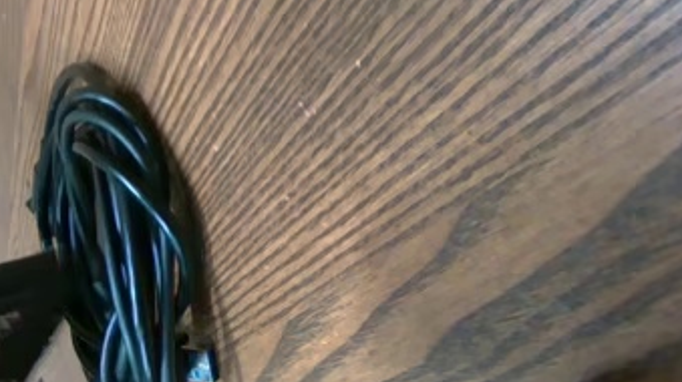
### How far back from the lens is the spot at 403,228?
11.7 cm.

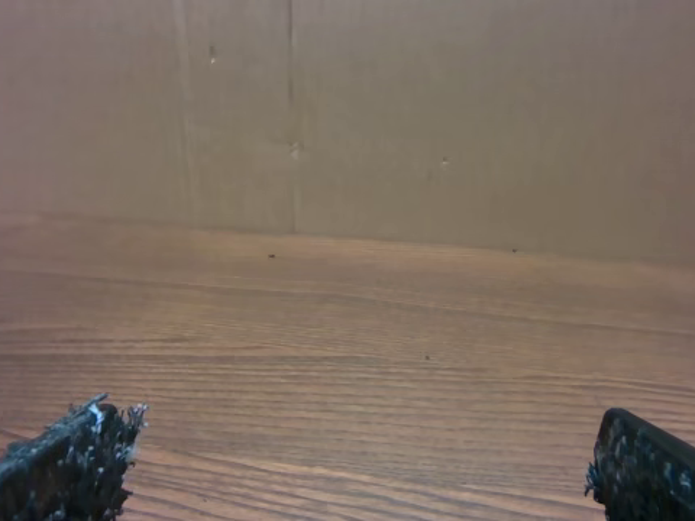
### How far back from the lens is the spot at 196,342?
42.5 cm.

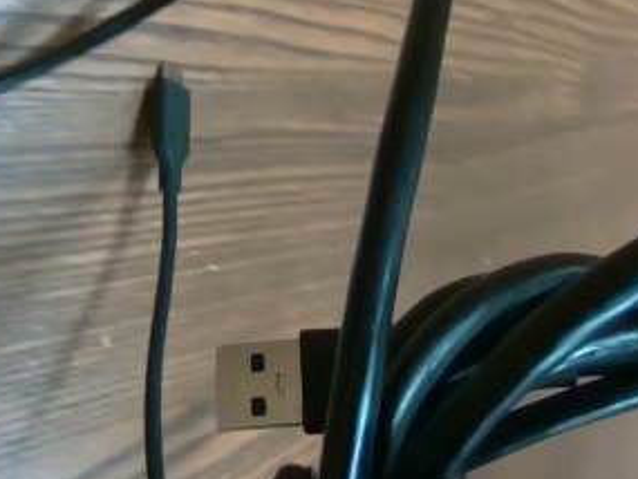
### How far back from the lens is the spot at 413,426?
8.2 cm.

